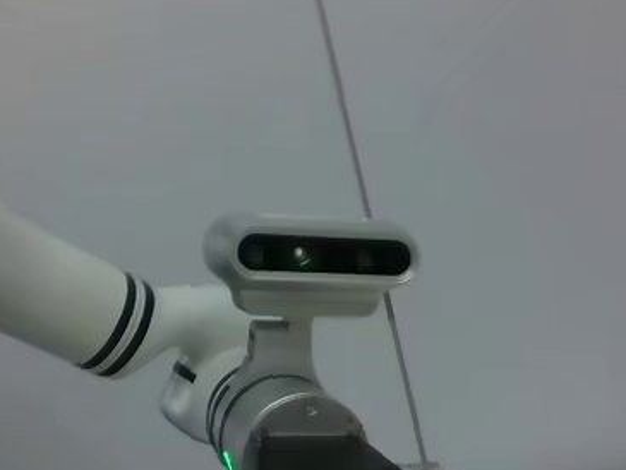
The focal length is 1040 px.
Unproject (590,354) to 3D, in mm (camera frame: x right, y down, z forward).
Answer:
(216, 93, 805)

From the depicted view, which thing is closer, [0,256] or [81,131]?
[0,256]

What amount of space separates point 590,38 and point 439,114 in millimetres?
127

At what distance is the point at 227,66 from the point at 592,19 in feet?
0.90

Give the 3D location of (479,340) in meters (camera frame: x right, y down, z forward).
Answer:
(0.128, 0.081, 0.797)

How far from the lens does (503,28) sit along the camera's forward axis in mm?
786

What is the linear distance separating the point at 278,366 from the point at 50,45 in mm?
392

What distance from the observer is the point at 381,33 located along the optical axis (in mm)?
777

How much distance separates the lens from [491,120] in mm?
789

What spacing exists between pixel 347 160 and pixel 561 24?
0.19 metres

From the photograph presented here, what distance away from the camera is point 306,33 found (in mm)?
772

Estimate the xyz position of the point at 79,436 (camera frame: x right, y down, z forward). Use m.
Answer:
(-0.176, 0.152, 0.779)

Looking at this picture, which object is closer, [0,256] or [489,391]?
[0,256]

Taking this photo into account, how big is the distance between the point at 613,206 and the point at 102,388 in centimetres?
41.3

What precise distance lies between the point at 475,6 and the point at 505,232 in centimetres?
17.0

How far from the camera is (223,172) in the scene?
0.77 meters

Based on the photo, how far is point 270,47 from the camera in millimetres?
771

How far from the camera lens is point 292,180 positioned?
777 millimetres

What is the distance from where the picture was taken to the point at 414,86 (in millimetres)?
782

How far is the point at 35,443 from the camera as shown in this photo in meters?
0.78
